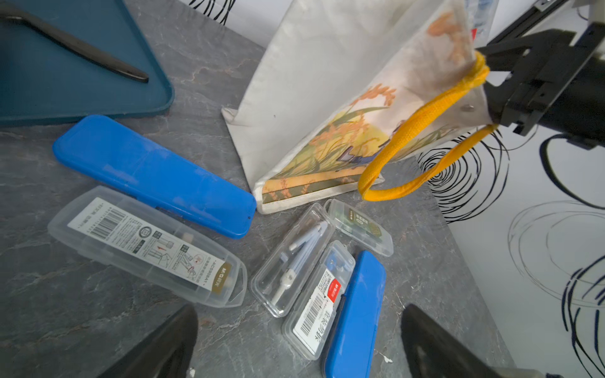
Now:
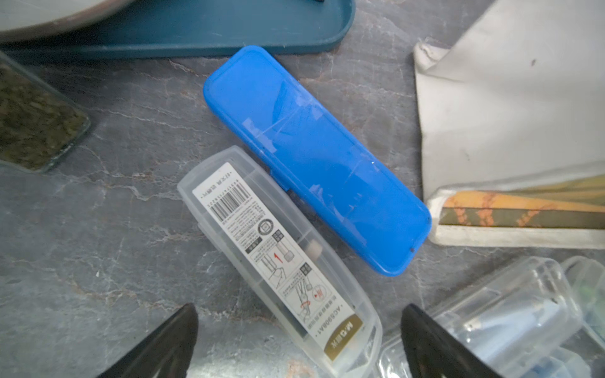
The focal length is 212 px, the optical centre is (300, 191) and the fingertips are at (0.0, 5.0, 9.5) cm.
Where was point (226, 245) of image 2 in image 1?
[113, 254]
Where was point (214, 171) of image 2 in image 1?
[86, 206]
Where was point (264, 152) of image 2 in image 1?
[128, 185]
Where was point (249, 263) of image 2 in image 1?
[138, 259]
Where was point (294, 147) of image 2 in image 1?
[153, 177]
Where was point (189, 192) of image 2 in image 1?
[63, 227]
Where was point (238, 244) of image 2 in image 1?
[125, 249]
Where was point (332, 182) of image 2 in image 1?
[188, 193]
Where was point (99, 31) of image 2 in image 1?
out of view
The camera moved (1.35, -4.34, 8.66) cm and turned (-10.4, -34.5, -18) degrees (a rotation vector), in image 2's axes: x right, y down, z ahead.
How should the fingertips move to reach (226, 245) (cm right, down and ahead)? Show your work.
In image 1: (113, 254)
Lens distortion: small
Without the rotation = (113, 254) rotated by (10.4, 34.5, 18) degrees = (272, 175)
Parallax in y = 175 - 245 = -70 px
Pixels from centre = 175 - 191 = -16 px
Depth = (focal length · move down - pixels from centre · move ahead) / parallax = (212 · (-4.34) - (-16) · 8.66) / (-70) = (-920.08 - (-138.56)) / (-70) = -781.52 / (-70) = 11.2 cm
Right of the camera ≈ -3.9 cm
Down from the camera ≈ 2.7 cm
From the fingertips = (right, down, depth) - fingertips = (-3.9, 2.7, 11.2) - (0.0, 5.0, 9.5) = (-3.9, -2.3, 1.7) cm
Would the fingertips close on that exact spot? no
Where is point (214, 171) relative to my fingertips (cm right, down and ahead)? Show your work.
In image 1: (86, 206)
Lens distortion: small
Without the rotation = (86, 206) rotated by (10.4, 34.5, 18) degrees = (265, 136)
Parallax in x = 265 - 214 = 51 px
Pixels from centre = 265 - 300 = -35 px
Depth = (focal length · move right - pixels from centre · move ahead) / parallax = (212 · 1.35 - (-35) · 8.66) / 51 = (286.2 - (-303.1)) / 51 = 589.3 / 51 = 11.6 cm
Right of the camera = (x - centre x) · depth / focal length = (214 - 300) · 11.6 / 212 = -4.7 cm
Down from the camera = (y - centre y) · depth / focal length = (171 - 191) · 11.6 / 212 = -1.1 cm
From the fingertips = (right, down, depth) - fingertips = (-4.7, -1.1, 11.6) - (0.0, 5.0, 9.5) = (-4.7, -6.1, 2.1) cm
Would the fingertips close on that exact spot? no
